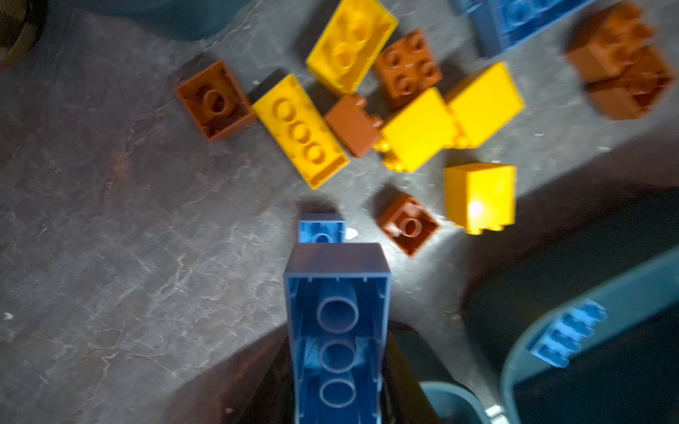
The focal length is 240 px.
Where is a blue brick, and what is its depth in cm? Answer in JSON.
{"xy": [321, 227], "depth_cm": 16.7}
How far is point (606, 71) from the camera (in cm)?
16.4
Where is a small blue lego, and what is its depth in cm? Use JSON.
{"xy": [569, 330], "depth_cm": 20.5}
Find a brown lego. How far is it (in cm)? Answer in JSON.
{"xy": [406, 68], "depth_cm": 15.0}
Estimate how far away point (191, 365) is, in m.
0.204
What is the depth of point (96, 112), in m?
0.156
